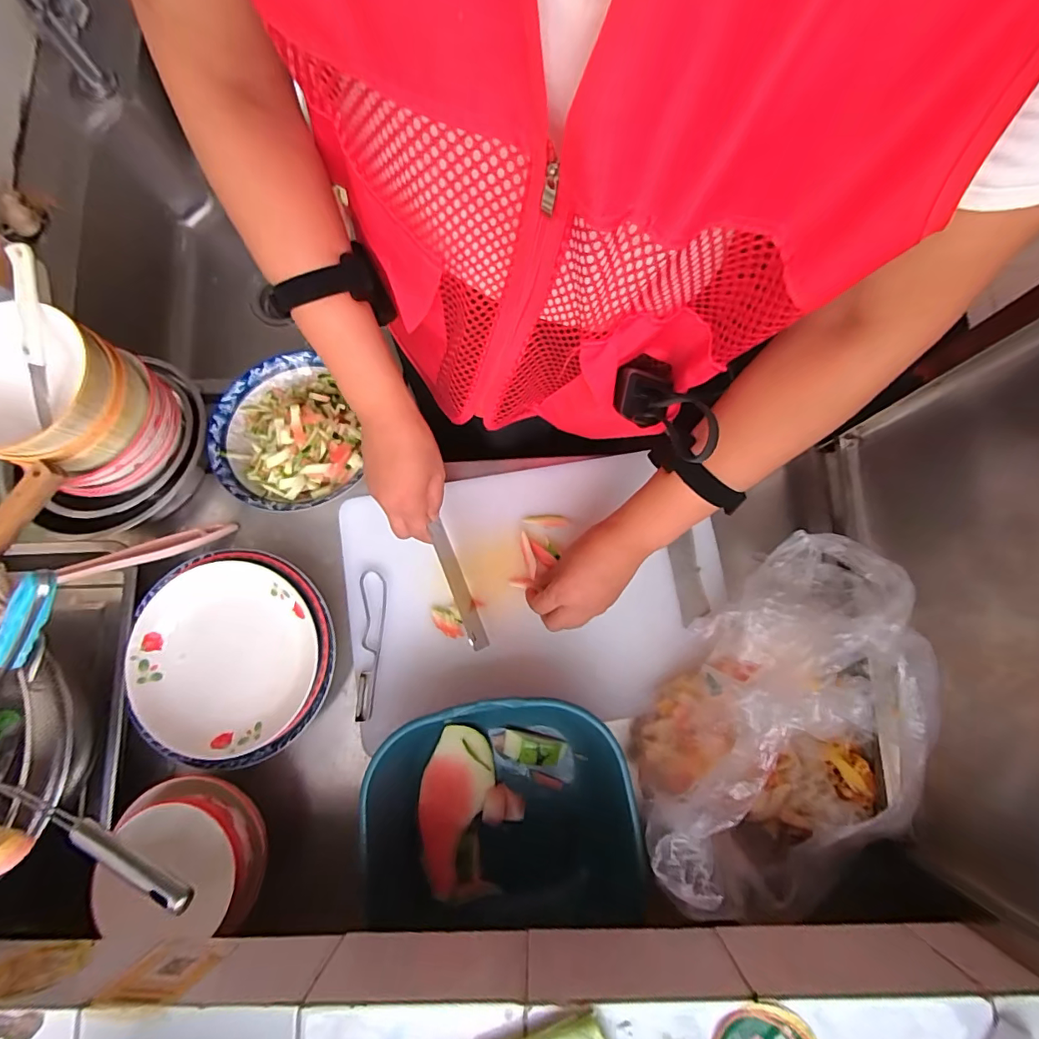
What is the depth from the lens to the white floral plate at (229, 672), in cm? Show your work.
Edges: (229, 551), (229, 769)
Real span across the line of sight ≈ 23.3 cm
Span in pixels = 769 − 551 = 218 px
Focal length ≈ 480 px
Depth = focal length × real span ÷ span in pixels = 480 × 23.3 ÷ 218 = 51.3 cm
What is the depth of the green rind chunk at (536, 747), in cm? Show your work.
Edges: (503, 742), (563, 756)
Real span across the line of sight ≈ 6.6 cm
Span in pixels = √((563 − 503)² + (756 − 742)²) = 62 px
Depth = focal length × real span ÷ span in pixels = 480 × 6.6 ÷ 62 = 51.1 cm
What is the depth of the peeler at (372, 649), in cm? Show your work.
Edges: (373, 570), (368, 720)
Real span across the line of sight ≈ 17.1 cm
Span in pixels = √((373 − 368)² + (720 − 570)²) = 150 px
Depth = focal length × real span ÷ span in pixels = 480 × 17.1 ÷ 150 = 54.7 cm
